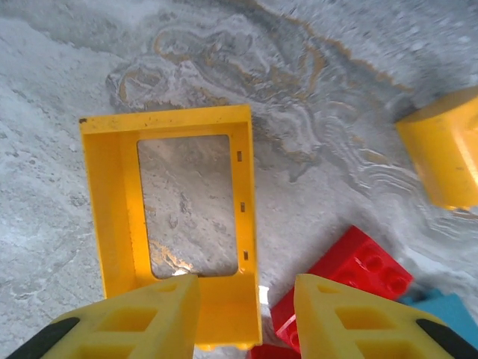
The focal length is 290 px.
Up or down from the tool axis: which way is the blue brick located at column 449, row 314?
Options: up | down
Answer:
down
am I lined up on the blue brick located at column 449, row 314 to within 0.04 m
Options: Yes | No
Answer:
No
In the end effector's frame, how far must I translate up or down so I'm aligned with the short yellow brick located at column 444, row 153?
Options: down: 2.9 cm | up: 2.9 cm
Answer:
up: 2.9 cm
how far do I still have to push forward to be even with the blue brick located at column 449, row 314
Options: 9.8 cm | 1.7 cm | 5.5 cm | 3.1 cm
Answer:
3.1 cm
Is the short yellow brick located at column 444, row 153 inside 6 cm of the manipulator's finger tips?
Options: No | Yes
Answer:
No
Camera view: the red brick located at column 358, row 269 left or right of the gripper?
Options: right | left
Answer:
right
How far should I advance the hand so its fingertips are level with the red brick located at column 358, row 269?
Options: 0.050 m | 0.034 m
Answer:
0.034 m
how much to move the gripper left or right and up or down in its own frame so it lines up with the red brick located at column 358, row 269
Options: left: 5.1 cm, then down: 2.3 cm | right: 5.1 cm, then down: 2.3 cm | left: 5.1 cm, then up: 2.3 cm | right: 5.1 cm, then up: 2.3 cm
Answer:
right: 5.1 cm, then down: 2.3 cm
